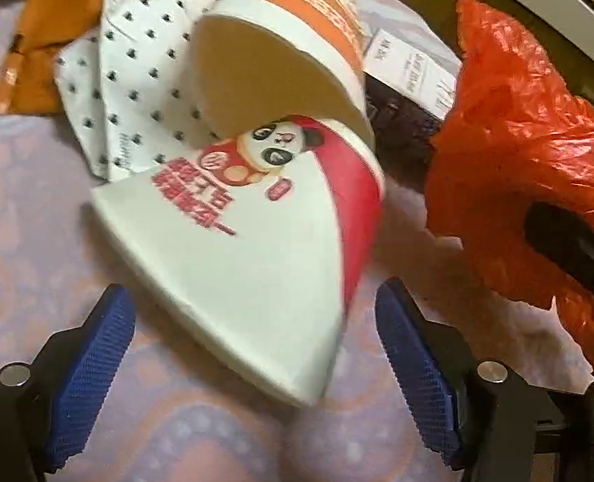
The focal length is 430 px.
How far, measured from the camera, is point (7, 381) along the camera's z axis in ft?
0.22

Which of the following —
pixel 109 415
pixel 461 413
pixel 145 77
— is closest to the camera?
pixel 461 413

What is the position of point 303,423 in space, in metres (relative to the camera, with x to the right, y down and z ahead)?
(0.003, 0.061, 0.133)

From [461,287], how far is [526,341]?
0.05 m

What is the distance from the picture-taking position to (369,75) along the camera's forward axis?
0.18m

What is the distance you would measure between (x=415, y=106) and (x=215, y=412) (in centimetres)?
15.9

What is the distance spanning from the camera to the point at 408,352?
0.320 feet

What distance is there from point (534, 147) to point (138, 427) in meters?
0.15

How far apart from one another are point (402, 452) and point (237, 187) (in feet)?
0.37

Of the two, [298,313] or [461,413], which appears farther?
[298,313]

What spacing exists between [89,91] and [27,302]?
7.7 cm

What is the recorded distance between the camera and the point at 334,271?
12.7 centimetres

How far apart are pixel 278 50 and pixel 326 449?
0.418 ft

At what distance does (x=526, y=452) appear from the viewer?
59 mm

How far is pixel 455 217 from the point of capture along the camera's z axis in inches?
6.11

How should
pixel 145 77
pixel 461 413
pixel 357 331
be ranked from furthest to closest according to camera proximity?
pixel 357 331 > pixel 145 77 > pixel 461 413

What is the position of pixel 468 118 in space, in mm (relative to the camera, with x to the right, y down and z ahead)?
(59, -40, 132)

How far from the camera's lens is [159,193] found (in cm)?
12.1

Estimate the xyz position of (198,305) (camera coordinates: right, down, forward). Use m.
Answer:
(-0.026, 0.018, 0.113)

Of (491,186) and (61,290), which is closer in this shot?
(61,290)

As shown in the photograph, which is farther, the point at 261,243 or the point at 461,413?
the point at 261,243

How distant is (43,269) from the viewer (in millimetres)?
118

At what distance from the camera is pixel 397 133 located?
0.692 ft
